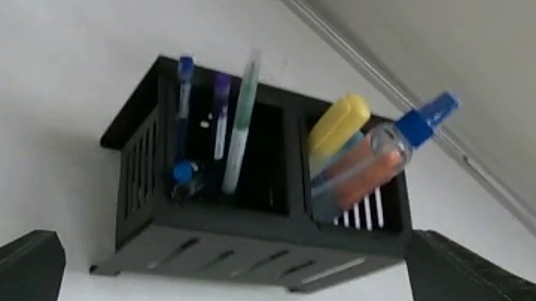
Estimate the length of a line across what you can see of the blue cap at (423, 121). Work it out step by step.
Physical size: about 4.0 cm
Opposite edges: (403, 137), (455, 97)
Apparent size = sqrt((455 - 403)^2 + (137 - 97)^2) = 66 px
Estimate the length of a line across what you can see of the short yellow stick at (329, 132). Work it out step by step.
Physical size: about 5.2 cm
Opposite edges: (308, 155), (363, 98)
Apparent size = sqrt((363 - 308)^2 + (155 - 98)^2) = 79 px
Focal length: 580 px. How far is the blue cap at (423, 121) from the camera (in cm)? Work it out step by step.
Depth = focal length * physical size / apparent size = 580 * 4.0 / 66 = 35.2 cm
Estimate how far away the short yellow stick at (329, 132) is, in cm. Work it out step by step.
Depth = focal length * physical size / apparent size = 580 * 5.2 / 79 = 38.2 cm
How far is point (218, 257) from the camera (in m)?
0.377
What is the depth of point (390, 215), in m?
0.409
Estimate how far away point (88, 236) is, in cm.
42.1
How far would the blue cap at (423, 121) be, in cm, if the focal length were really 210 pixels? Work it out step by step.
Depth = focal length * physical size / apparent size = 210 * 4.0 / 66 = 12.7 cm
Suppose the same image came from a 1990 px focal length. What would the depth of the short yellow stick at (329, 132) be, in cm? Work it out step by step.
Depth = focal length * physical size / apparent size = 1990 * 5.2 / 79 = 131.0 cm
